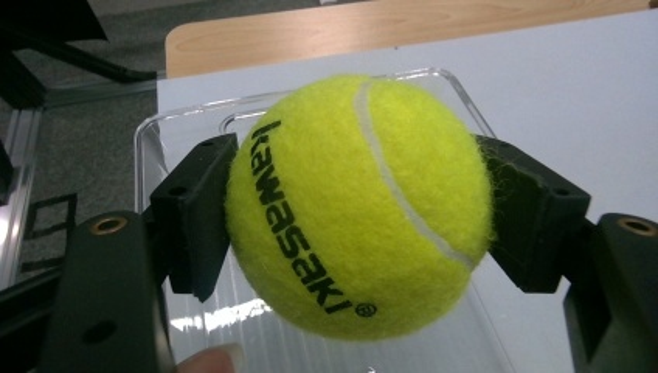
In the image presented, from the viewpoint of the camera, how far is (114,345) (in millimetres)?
48

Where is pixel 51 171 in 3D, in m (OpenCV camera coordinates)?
(-0.845, -0.046, 1.018)

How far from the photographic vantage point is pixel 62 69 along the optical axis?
4.038ft

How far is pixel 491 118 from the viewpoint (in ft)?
0.86

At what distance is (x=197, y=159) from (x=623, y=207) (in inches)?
10.70

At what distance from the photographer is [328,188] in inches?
2.87

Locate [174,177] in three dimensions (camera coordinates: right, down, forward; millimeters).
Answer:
(-38, -2, 84)

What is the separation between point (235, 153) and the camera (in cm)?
10.4

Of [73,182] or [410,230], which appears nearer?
[410,230]

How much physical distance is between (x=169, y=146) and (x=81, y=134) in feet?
3.78

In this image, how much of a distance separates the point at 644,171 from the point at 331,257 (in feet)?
0.94

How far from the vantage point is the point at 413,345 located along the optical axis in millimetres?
175

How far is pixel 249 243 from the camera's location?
0.08 m

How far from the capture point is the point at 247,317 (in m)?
0.18

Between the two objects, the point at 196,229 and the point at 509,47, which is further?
the point at 509,47

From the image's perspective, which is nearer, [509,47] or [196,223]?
[196,223]

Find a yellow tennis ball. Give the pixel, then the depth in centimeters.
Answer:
(357,205), 7.2 centimeters

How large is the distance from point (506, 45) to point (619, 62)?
3.99 inches
